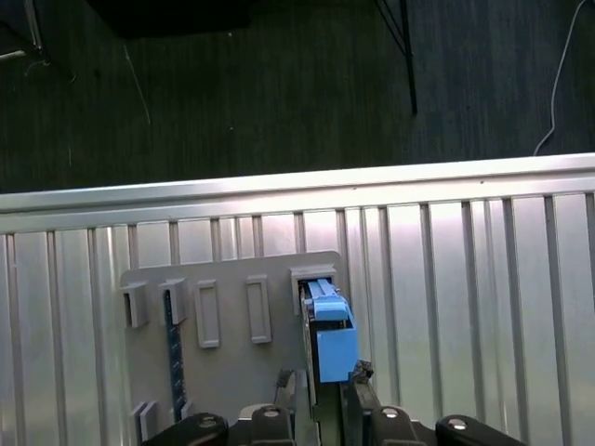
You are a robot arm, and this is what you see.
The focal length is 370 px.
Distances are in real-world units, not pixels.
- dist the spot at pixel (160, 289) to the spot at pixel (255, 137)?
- The segment joining the spot at pixel (160, 289) and the spot at pixel (255, 137) has a length of 873mm.
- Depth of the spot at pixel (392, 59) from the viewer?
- The distance between the camera and the spot at pixel (392, 59) comes out to 1139mm.
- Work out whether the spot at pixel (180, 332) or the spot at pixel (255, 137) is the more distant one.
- Of the spot at pixel (180, 332) and the spot at pixel (255, 137), the one farther from the camera is the spot at pixel (255, 137).
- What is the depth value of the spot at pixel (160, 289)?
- The spot at pixel (160, 289) appears at a camera distance of 313mm.
